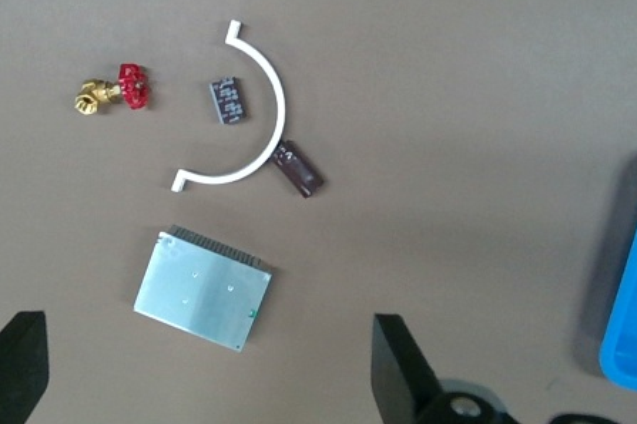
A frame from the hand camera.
**If a spotlight crossed the photo starting at the left edge, would it light the silver box near (203,286) before or after lighting the centre?
Options: before | after**
before

**Which way, right or left, should the robot turn its wrist to bring the red-handled brass valve to the middle of the picture?
Options: left | right**
left

